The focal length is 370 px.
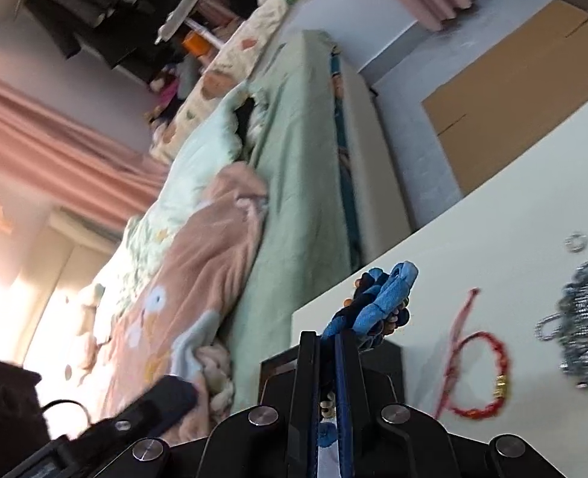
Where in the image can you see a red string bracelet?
(474,376)

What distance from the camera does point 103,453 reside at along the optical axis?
5.05 inches

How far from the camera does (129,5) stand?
1.857 m

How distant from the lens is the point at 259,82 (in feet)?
4.565

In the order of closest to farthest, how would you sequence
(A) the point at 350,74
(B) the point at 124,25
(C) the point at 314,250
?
(C) the point at 314,250 < (A) the point at 350,74 < (B) the point at 124,25

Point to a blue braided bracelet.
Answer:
(380,297)

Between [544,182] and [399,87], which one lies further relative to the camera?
[399,87]

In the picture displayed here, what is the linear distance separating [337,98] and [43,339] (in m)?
2.000

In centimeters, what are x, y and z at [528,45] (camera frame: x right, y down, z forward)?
(73.2, -62.9, 89.4)

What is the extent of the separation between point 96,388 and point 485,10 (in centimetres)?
215.4

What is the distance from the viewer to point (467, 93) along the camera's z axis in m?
1.058

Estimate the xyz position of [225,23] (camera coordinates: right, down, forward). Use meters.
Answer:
(-0.473, -1.417, 2.138)

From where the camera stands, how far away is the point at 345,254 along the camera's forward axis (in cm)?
58.4

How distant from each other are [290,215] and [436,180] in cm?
60.0

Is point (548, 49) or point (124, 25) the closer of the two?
point (548, 49)

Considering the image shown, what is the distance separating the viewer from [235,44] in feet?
5.146

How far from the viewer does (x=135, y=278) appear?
1.237 m

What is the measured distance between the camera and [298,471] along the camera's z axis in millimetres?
66

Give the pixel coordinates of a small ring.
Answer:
(575, 244)

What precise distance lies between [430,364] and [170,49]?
2.550m
